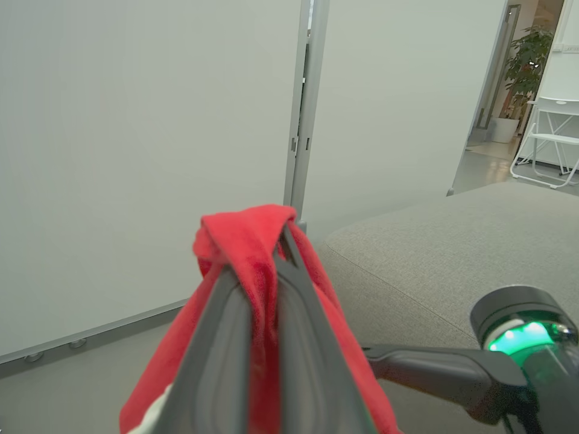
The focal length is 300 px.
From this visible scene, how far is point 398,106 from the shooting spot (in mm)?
1055

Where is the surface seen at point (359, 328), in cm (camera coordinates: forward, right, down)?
(54.9, 12.9, 20.6)

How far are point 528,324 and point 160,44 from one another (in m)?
0.668

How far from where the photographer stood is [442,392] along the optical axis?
0.468 feet

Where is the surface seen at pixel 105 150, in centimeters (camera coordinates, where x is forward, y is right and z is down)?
(57.0, -37.9, -14.0)

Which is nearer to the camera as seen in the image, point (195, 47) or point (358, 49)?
point (195, 47)

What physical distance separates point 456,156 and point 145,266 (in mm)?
1389

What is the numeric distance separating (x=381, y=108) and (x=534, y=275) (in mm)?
662

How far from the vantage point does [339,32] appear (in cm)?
79.7

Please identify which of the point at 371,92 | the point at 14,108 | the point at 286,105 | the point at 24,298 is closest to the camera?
the point at 14,108

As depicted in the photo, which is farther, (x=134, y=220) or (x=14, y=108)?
(x=134, y=220)

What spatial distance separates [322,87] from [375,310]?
614 millimetres

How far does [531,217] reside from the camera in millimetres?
860

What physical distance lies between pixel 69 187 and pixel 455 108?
1379 mm

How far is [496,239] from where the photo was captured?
694mm

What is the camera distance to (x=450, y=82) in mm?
1180

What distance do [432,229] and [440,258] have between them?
5.63 inches

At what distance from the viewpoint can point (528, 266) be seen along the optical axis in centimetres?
58.9

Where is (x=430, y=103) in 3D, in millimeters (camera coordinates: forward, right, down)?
(1156, 520, -421)

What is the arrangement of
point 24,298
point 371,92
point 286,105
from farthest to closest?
1. point 371,92
2. point 286,105
3. point 24,298

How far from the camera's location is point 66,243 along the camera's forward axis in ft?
1.931

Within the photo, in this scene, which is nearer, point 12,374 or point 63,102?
point 63,102

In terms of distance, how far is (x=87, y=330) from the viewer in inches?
27.08
